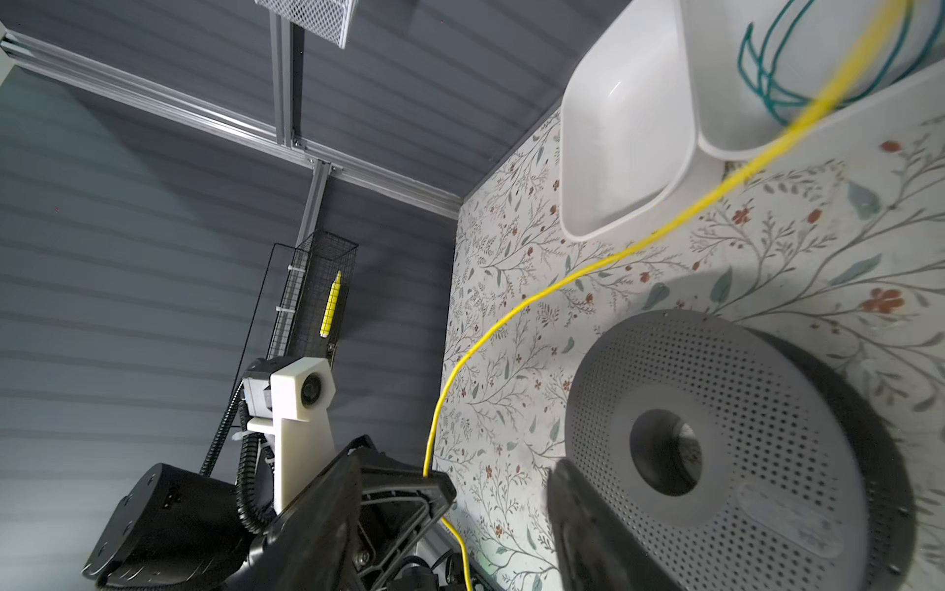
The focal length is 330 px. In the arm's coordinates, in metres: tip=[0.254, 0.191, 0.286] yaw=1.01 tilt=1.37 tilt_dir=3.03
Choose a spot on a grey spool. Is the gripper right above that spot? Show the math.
Grey spool: at (775, 506)
Going straight down, the gripper lands at: (817, 502)
Gap right in the image: about -0.019 m
Gap up in the image: about 0.000 m
Image right, in the arm's axes = (cos(yaw), sin(yaw)) = (cos(1.01), sin(1.01)) = (0.532, 0.847)
Image up, in the arm's axes = (-sin(yaw), cos(yaw)) = (-0.847, 0.532)
Move = gap right * image right + gap up * image up = -0.019 * (0.532, 0.847) + 0.000 * (-0.847, 0.532) = (-0.010, -0.016) m
Target = tip + move = (0.254, 0.191) + (-0.010, -0.016) = (0.244, 0.175) m
Length of the move = sqrt((-0.010)^2 + (-0.016)^2) = 0.019 m
Lined up (within 0.02 m)? 0.019 < 0.02, so yes
